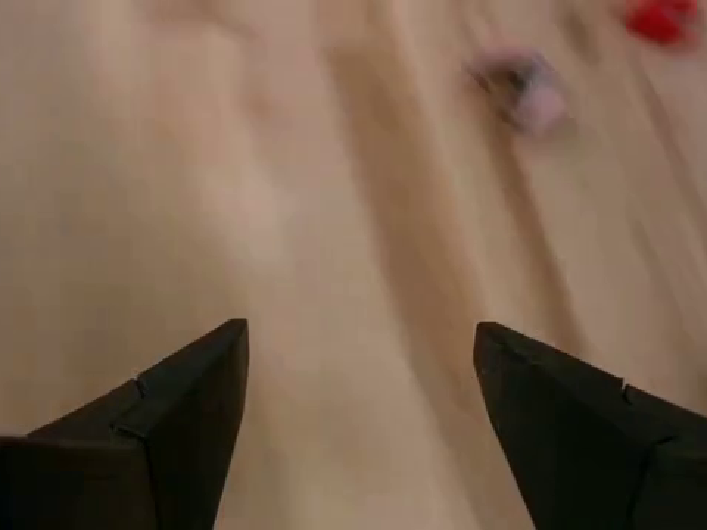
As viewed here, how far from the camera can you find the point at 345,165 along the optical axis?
0.229m

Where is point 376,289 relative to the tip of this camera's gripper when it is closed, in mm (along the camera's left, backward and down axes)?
(-7, -107, -9)

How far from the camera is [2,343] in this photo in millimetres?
177

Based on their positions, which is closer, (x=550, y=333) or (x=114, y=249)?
(x=114, y=249)

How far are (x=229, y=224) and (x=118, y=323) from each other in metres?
0.062

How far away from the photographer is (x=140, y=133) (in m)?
0.211

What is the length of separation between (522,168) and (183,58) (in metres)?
0.178

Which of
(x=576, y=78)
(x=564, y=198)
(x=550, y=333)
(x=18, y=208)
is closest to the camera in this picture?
(x=18, y=208)

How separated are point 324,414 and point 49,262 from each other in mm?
130

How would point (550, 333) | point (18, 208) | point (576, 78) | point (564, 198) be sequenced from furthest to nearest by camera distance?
point (576, 78), point (564, 198), point (550, 333), point (18, 208)

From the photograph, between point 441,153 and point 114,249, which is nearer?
point 114,249

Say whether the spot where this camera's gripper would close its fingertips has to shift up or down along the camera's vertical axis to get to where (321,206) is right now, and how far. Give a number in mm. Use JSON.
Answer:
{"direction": "up", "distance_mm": 47}

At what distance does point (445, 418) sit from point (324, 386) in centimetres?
5.5

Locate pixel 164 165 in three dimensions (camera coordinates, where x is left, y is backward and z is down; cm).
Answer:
(8.6, -21.0, -4.5)

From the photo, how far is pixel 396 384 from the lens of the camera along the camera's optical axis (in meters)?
0.207

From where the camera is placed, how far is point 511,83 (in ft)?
0.821

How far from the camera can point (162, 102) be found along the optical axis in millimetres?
218

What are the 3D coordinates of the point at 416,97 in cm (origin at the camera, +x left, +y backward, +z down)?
(-3.2, -24.8, -8.6)

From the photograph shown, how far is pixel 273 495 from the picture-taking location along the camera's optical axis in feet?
0.607

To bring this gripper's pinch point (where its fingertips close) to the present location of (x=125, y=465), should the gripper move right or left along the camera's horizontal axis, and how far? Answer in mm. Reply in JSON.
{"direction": "left", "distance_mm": 28}

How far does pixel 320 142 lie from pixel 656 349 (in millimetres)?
192

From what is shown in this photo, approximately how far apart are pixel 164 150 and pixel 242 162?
35 millimetres

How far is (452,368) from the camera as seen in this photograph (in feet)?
0.704

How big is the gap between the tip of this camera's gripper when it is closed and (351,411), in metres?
0.100

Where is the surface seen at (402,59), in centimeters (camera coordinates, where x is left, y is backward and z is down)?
(-2.5, -25.3, -10.8)

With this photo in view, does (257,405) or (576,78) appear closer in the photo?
(257,405)

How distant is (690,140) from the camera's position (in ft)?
0.919
